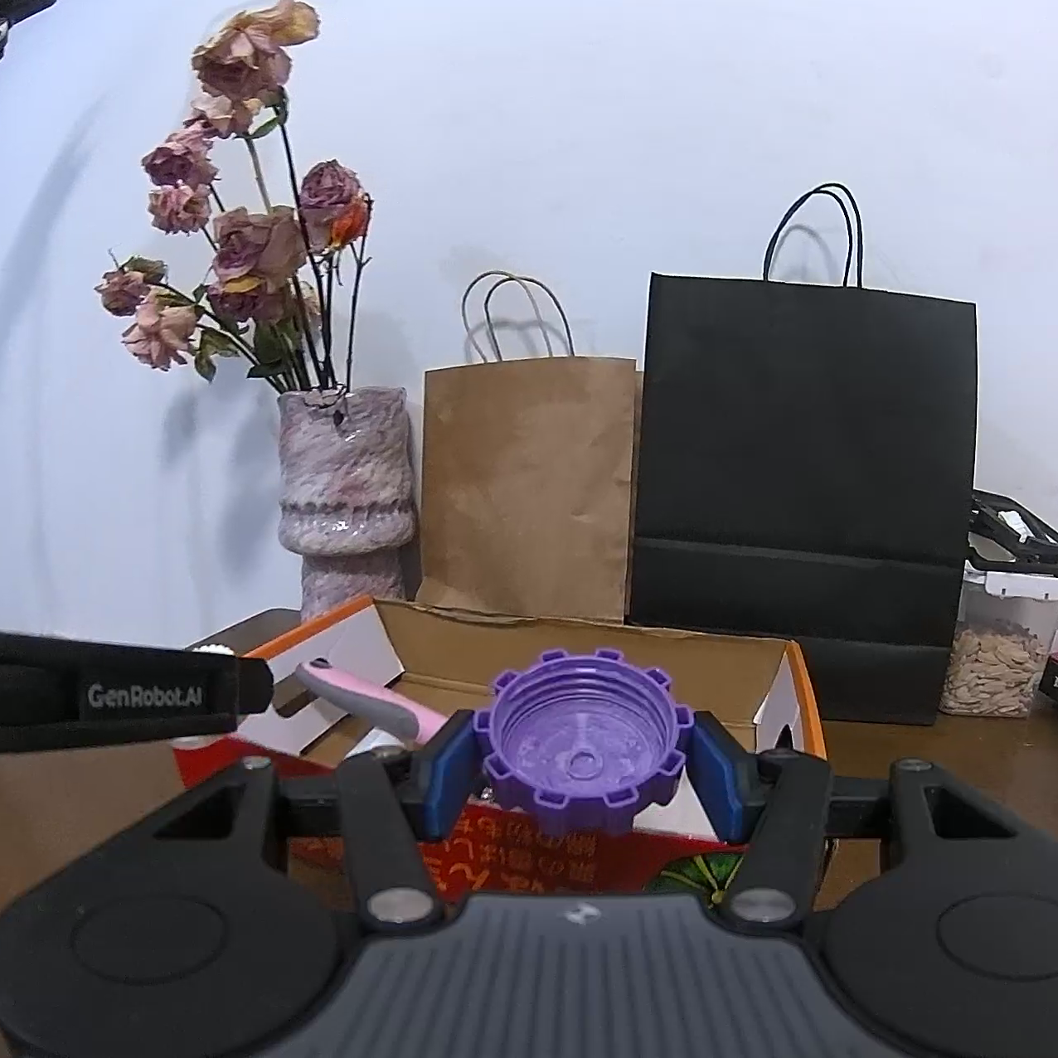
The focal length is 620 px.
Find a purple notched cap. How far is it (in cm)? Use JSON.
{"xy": [581, 748], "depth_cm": 14.4}
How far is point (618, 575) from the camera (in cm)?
49.6
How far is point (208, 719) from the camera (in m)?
0.117
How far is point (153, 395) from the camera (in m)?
0.674
